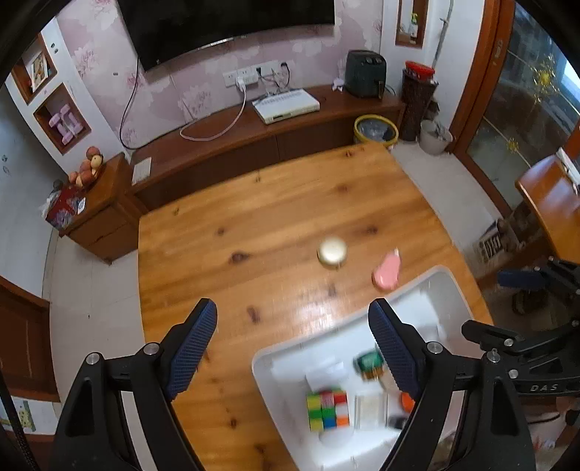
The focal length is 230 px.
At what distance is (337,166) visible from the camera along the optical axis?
19.73 inches

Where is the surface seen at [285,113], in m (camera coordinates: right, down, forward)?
(-0.021, -0.629, 1.053)

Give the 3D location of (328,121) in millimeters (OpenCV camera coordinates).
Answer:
(208, -623, 1117)

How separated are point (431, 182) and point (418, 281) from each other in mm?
1310

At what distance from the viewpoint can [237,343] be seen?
0.335m

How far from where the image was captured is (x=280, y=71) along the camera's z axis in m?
1.119

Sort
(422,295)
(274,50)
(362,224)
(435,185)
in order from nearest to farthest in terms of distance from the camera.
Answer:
(422,295) < (362,224) < (274,50) < (435,185)

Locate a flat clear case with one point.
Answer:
[369,410]

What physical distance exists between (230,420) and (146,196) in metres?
1.193

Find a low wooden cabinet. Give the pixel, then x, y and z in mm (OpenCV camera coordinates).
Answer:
[252, 138], at (-184, -479, 1042)

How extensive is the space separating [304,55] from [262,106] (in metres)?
0.449

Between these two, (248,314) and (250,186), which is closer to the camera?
(248,314)

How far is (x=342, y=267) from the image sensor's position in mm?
385

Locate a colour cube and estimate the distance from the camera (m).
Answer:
(327, 410), 0.231 m

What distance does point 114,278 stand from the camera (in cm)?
111.5

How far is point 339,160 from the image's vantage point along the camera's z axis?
510 mm

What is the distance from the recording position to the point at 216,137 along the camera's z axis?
1.064 metres

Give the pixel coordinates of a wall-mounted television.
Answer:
(226, 23)

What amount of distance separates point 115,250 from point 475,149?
2559 mm

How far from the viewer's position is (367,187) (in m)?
0.465

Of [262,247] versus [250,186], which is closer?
[262,247]
